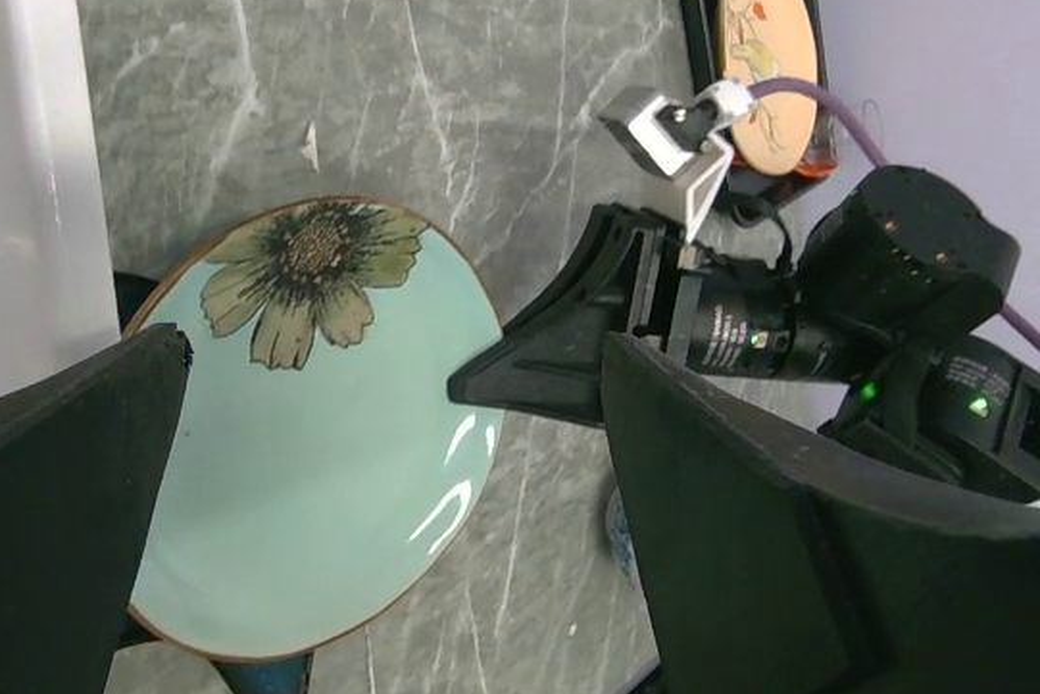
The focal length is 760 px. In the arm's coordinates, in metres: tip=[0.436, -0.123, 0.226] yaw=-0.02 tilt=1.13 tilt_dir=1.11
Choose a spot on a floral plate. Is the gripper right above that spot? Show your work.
Floral plate: at (329, 445)
Spot straight below the gripper: (67, 325)
Gap right in the picture: about 0.099 m
Gap up in the picture: about -0.051 m
Picture right, in the arm's axes = (cos(yaw), sin(yaw)) = (cos(-0.02), sin(-0.02)) = (1.000, -0.020)
Picture up, in the arm's axes = (-sin(yaw), cos(yaw)) = (0.020, 1.000)
Move = gap right * picture right + gap up * picture up = 0.099 * (1.000, -0.020) + (-0.051) * (0.020, 1.000) = (0.098, -0.053) m
New position = tip + move = (0.436, -0.123) + (0.098, -0.053) = (0.534, -0.176) m
Distance to move = sqrt(0.098^2 + (-0.053)^2) = 0.111 m
Lined up (within 0.02 m)? 0.111 >= 0.02, so no
